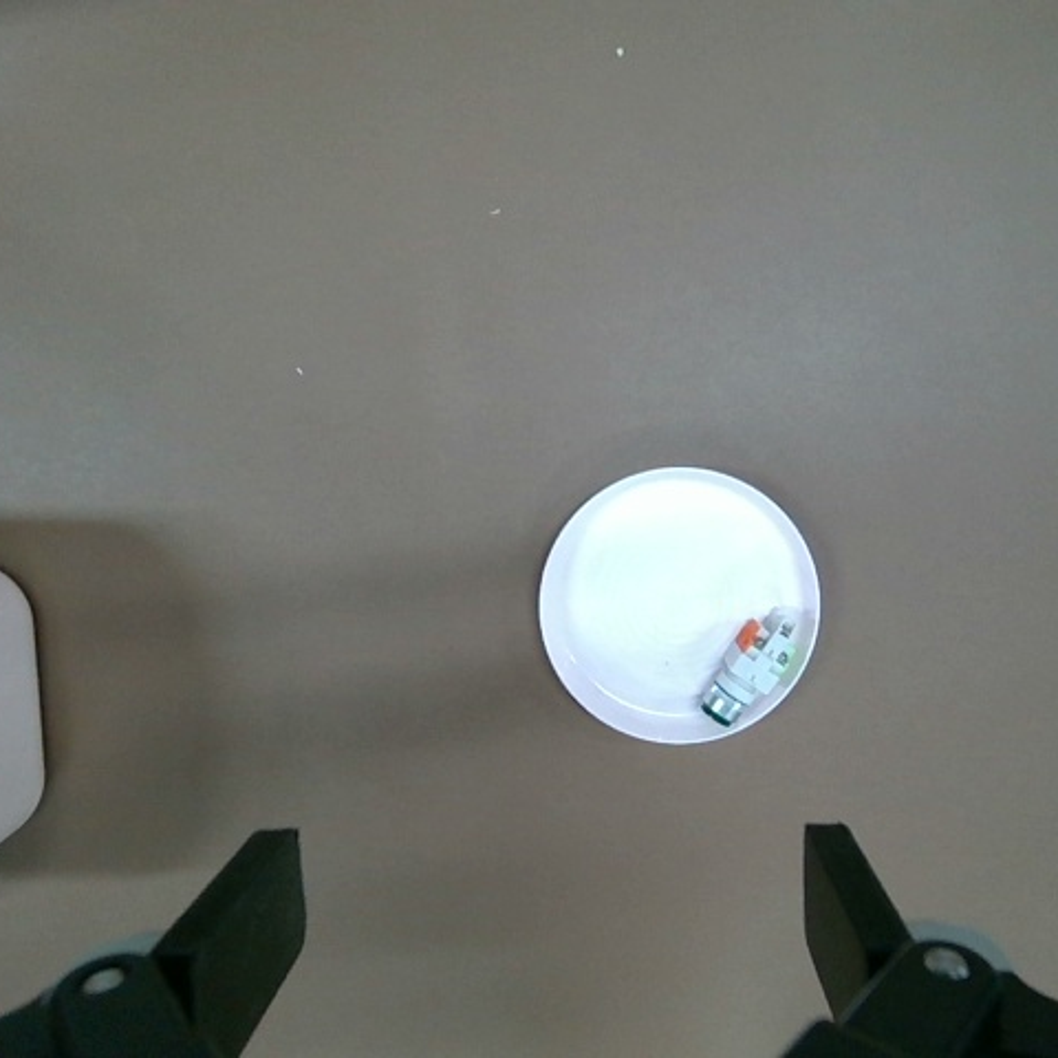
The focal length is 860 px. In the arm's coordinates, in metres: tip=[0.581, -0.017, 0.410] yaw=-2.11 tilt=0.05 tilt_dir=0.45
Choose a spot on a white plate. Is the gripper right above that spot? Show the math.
White plate: pixel (679, 552)
Spot straight below the gripper: (615, 568)
Offset right in the image ≈ 0.044 m
Offset up in the image ≈ 0.011 m
Image right, in the arm's axes = (cos(yaw), sin(yaw)) = (cos(-2.11), sin(-2.11)) = (-0.513, -0.858)
Image up, in the arm's axes = (-sin(yaw), cos(yaw)) = (0.858, -0.513)
Move = offset right × image right + offset up × image up = 0.044 × (-0.513, -0.858) + 0.011 × (0.858, -0.513) = (-0.013, -0.043) m
New position = tip + move = (0.581, -0.017) + (-0.013, -0.043) = (0.568, -0.060) m
Length of the move = √((-0.013)² + (-0.043)²) = 0.045 m
Lined up (within 0.02 m)? 0.045 ≥ 0.02, so no
